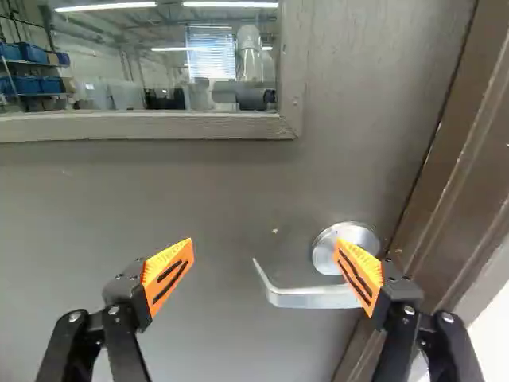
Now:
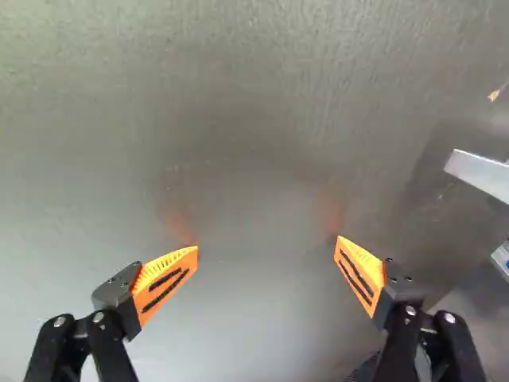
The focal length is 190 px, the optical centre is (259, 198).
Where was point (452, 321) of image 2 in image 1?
on the gripper
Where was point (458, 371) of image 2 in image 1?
on the gripper
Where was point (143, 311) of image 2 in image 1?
moved
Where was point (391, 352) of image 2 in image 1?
on the gripper
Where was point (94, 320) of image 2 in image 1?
on the gripper
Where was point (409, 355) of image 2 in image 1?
on the gripper
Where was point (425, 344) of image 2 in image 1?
on the gripper
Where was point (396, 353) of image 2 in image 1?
on the gripper
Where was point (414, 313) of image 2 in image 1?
on the gripper
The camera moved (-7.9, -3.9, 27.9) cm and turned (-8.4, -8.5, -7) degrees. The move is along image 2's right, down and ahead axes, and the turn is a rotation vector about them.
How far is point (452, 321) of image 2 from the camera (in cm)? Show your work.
Match in image 1: it moves with the camera, so can't triangulate
Estimated depth: about 9.4 cm
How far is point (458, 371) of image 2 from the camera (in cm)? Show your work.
Match in image 1: it moves with the camera, so can't triangulate
Estimated depth: about 7.3 cm
